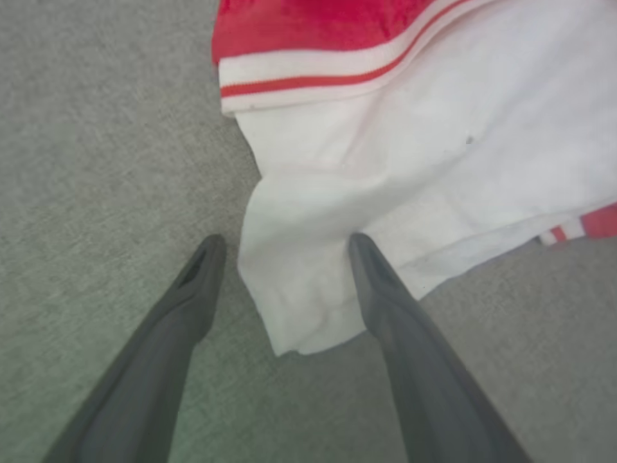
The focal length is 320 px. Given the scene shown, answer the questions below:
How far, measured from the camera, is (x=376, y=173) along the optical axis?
86mm

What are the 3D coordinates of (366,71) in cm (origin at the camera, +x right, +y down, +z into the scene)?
(1.9, -5.4, 10.5)

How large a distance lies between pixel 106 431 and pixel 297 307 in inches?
2.21

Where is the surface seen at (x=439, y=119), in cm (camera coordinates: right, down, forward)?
(3.5, -3.0, 8.4)

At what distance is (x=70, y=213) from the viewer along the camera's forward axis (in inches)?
3.83

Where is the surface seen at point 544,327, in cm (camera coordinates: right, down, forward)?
(8.8, 3.6, 11.8)

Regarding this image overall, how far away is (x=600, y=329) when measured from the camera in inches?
4.88

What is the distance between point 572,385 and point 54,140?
0.208 m

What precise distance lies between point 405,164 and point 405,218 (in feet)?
0.076

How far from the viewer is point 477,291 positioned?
11.5cm

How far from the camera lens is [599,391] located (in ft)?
0.397

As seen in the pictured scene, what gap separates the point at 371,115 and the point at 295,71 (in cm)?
2.8

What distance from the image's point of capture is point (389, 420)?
102 millimetres

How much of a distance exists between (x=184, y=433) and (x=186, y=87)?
0.374 feet

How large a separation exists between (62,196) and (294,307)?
0.274 feet

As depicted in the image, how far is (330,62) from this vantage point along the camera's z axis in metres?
0.102

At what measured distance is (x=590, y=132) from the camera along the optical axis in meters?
0.088

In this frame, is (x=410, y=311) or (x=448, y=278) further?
(x=448, y=278)

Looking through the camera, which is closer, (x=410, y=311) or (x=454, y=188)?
(x=410, y=311)

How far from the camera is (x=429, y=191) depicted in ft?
0.324
